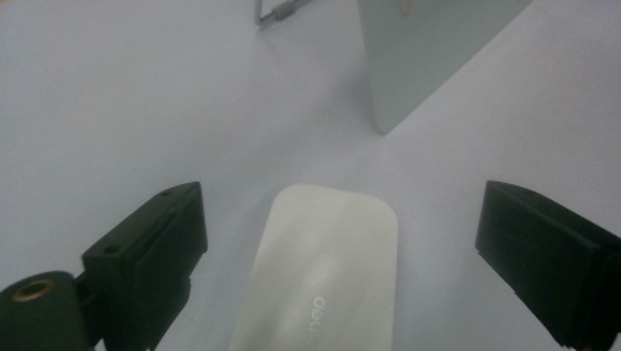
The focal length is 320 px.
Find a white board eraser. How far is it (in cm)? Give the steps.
Location: (318, 307)
Opposite edges: (254, 266), (394, 275)
Size in the image = √((394 − 254)² + (275 − 266)²) = 140 px
Physical size ≈ 6.3 cm
Depth = focal length × physical size ÷ size in the image = 320 × 6.3 ÷ 140 = 14.4 cm
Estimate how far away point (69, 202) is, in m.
0.187
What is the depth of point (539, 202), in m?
0.077
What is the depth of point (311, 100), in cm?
22.5
